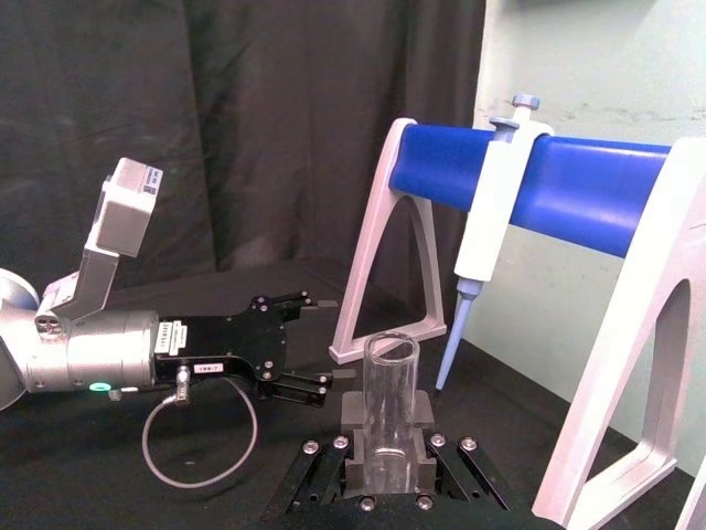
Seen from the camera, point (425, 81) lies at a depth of 0.775 m.
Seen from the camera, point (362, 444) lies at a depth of 0.142 m.
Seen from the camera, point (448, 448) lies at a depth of 0.139 m.
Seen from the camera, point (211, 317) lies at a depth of 0.354 m.
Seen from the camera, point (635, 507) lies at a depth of 0.345 m.
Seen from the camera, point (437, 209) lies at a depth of 0.892 m.
